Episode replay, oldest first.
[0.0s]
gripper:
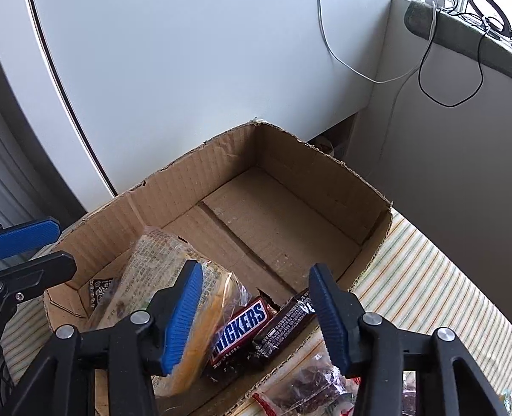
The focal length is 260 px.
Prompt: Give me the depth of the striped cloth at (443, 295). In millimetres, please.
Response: approx. 203 millimeters

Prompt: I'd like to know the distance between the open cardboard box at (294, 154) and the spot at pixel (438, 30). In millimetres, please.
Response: approx. 460 millimeters

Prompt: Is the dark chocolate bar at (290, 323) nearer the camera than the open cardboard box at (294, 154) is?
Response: yes

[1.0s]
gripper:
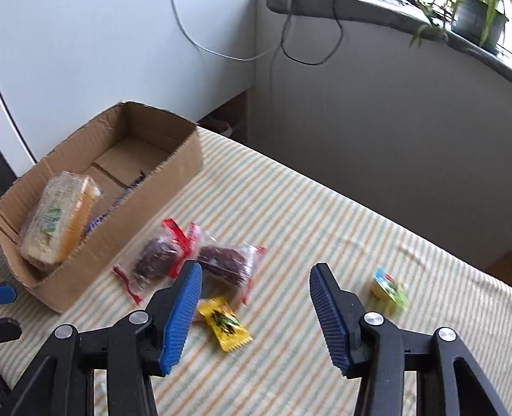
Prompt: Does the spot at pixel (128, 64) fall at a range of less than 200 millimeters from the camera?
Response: no

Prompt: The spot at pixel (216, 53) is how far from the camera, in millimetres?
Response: approx. 541 millimeters

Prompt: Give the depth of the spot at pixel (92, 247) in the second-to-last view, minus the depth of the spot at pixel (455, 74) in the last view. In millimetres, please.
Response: -180 millimeters

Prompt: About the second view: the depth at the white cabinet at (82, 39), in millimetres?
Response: approx. 273 millimeters

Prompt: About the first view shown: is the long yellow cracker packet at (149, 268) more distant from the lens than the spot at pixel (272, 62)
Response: no

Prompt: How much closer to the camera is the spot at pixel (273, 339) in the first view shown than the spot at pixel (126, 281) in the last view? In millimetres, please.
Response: 76 millimeters

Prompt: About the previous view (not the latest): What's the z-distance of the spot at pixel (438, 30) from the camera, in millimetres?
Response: approx. 340 millimeters

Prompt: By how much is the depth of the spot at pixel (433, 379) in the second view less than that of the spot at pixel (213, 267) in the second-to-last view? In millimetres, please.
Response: 113 millimeters

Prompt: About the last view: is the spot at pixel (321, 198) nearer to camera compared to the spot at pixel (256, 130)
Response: yes

